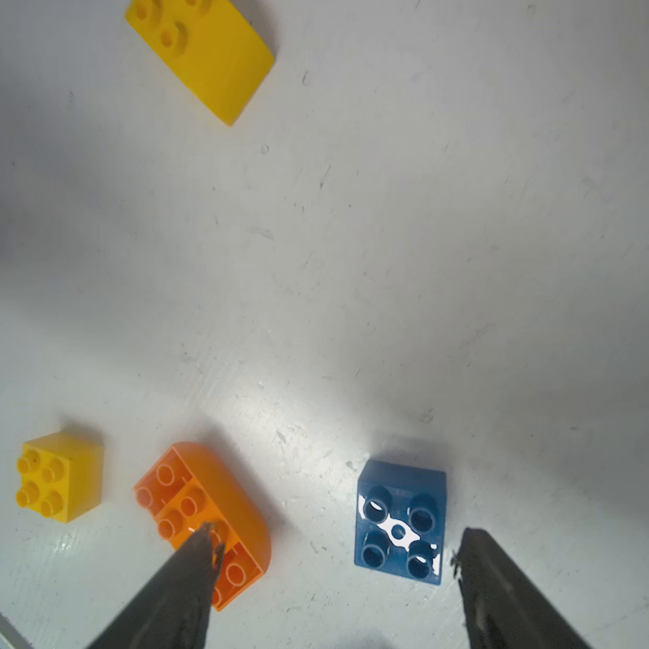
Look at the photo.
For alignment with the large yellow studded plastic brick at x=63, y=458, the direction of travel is left.
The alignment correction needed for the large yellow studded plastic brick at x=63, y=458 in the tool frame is 12.1cm to the left and 3.9cm down.
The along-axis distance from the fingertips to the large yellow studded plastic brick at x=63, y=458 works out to 6.7cm.
